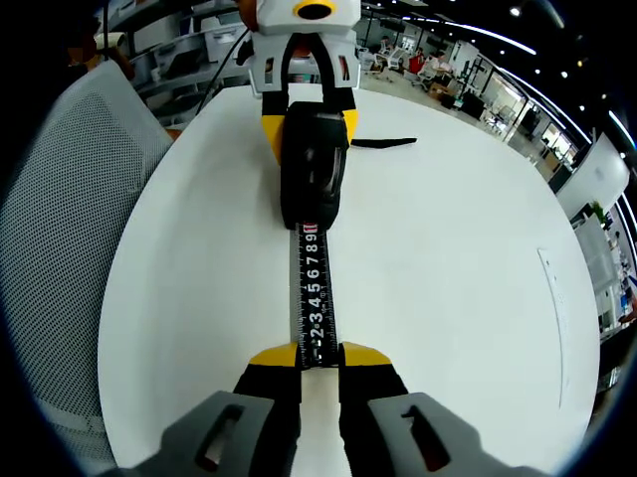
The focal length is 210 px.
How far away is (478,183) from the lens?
0.261 m

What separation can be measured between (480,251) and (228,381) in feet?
0.862

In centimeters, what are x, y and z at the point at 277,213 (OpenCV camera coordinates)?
(-3.8, -2.8, 17.7)

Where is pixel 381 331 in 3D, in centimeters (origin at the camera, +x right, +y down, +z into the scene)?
(4.3, 6.1, 13.6)

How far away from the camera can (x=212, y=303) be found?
0.131m

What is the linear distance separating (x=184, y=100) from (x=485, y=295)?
1.805 m

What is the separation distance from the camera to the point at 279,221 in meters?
0.173

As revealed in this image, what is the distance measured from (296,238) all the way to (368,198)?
0.283 ft

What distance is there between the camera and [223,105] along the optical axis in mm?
294

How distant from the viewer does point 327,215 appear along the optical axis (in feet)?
0.515

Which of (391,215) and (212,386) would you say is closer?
(212,386)

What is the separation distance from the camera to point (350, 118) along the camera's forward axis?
17.0cm

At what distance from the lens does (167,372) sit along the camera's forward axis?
0.098 m

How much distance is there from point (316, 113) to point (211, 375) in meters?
0.189

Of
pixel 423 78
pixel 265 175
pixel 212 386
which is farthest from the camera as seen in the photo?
pixel 423 78

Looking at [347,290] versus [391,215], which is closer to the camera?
[347,290]

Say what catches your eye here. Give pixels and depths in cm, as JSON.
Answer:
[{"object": "blade", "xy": [315, 288], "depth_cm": 13.5}]

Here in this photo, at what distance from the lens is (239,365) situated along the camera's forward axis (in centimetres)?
11.3
